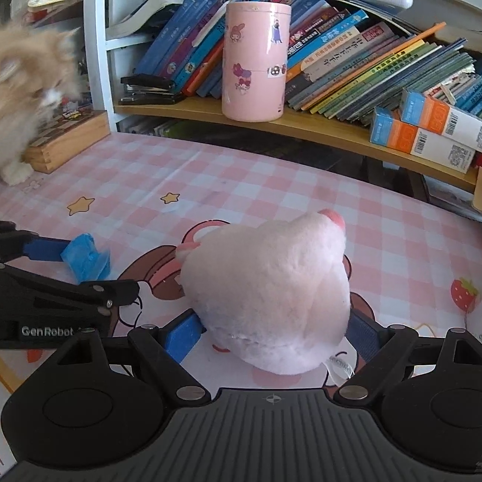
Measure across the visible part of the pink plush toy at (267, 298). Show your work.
Physical span ≈ 6.5 cm
Endpoints: (194, 310), (348, 285)
Span in the image = √((348 − 194)² + (310 − 285)²) = 156 px
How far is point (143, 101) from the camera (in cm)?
39.4
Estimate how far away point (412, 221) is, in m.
0.275
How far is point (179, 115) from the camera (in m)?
0.380
